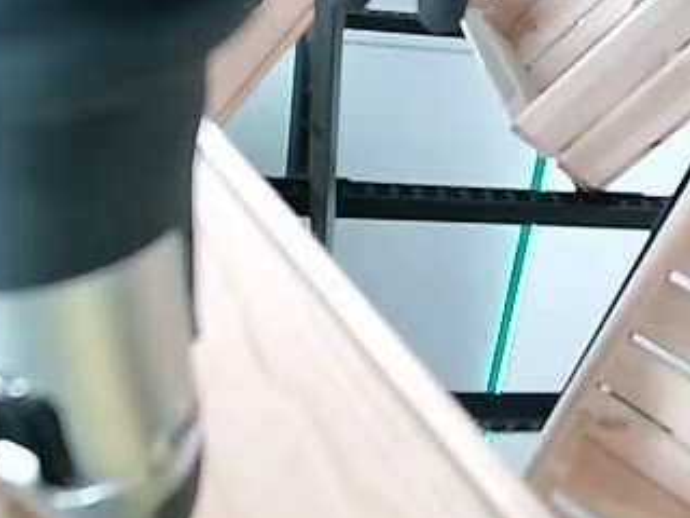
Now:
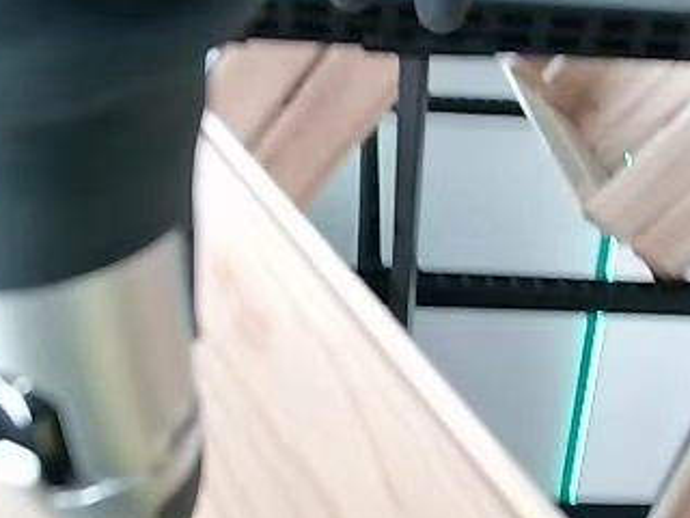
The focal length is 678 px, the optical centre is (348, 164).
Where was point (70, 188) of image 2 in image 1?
on the gripper
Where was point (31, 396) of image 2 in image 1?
on the gripper
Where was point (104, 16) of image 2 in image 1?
on the gripper
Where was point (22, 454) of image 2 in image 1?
on the gripper
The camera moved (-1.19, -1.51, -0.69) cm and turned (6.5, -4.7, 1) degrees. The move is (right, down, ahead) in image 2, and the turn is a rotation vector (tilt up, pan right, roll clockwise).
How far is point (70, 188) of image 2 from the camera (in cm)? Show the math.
Match in image 1: it moves with the camera, so can't triangulate
Depth ~ 5.5 cm
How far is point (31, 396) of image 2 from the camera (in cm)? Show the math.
Match in image 1: it moves with the camera, so can't triangulate
Depth ~ 6.4 cm
